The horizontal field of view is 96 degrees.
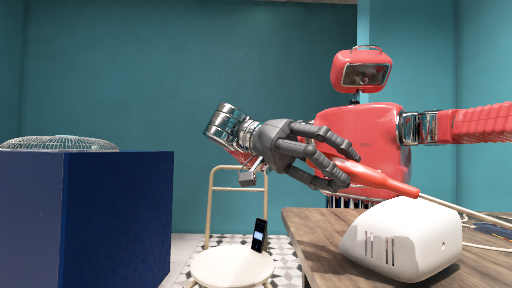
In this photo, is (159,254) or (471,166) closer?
(471,166)

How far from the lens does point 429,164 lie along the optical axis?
4.215 ft

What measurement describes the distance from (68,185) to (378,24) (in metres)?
1.653

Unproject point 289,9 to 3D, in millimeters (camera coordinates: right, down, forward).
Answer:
(376, -1509, 2577)

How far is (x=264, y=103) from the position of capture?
2544 millimetres

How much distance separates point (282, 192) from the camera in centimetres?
252.4

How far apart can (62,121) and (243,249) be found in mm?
2583

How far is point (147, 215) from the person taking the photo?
4.446 feet

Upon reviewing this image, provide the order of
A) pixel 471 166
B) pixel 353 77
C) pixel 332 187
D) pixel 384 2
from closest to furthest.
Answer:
pixel 332 187 → pixel 353 77 → pixel 471 166 → pixel 384 2

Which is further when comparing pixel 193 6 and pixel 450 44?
pixel 193 6

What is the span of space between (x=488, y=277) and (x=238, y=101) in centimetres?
236.3

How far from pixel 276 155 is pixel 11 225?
3.360 ft

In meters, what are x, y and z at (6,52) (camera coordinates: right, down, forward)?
(-2.520, -0.924, 2.320)

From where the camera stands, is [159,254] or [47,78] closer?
[159,254]

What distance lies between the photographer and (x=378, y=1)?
4.272 feet

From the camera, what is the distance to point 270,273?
0.894 m

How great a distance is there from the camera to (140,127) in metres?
2.509

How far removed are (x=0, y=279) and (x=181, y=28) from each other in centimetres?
247.5

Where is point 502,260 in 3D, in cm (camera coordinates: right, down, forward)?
(41.9, 19.8, 39.0)

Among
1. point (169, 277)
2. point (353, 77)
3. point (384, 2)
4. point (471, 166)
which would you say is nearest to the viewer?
point (353, 77)

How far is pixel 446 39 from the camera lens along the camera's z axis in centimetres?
130.5

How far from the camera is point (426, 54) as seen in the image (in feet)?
4.266

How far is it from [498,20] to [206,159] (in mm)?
2338
